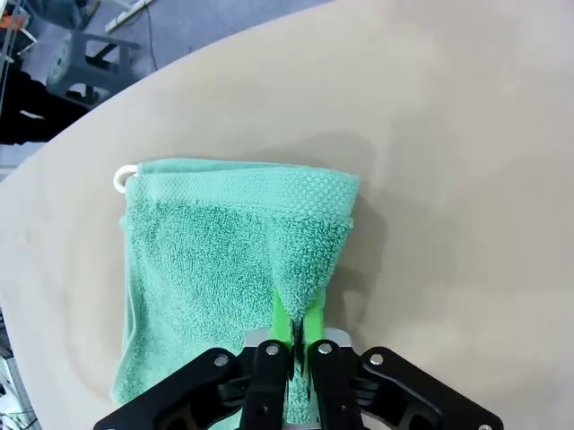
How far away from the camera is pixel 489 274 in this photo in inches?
5.50

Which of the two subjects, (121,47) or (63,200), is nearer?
(63,200)

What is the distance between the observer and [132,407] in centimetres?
7.7

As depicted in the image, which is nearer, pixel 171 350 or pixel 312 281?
pixel 312 281

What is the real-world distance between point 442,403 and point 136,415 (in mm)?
87

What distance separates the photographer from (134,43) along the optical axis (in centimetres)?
143.9

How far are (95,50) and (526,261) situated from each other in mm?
1947

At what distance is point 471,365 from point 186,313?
16.8 cm

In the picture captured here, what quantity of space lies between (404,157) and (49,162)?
36.6 cm

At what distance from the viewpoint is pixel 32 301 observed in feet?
1.153

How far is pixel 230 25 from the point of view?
121.7 centimetres

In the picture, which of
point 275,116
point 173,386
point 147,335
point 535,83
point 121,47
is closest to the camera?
point 173,386

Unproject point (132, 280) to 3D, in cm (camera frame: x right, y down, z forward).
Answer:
(-10.7, 4.0, 20.3)

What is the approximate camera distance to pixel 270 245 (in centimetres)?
15.2

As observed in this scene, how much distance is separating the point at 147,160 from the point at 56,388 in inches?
16.05

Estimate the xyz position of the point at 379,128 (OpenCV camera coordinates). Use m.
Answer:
(0.047, -0.049, 0.158)

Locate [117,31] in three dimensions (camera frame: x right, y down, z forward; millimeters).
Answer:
(-1043, -1167, 1535)

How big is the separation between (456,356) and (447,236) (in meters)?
0.066

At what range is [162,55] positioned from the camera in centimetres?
138.5

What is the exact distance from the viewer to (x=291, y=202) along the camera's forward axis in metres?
0.142

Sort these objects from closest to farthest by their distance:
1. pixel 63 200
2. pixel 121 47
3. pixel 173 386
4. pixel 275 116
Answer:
pixel 173 386
pixel 275 116
pixel 63 200
pixel 121 47

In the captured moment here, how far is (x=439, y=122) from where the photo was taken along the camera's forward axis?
5.73 inches

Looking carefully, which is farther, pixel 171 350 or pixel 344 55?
pixel 171 350
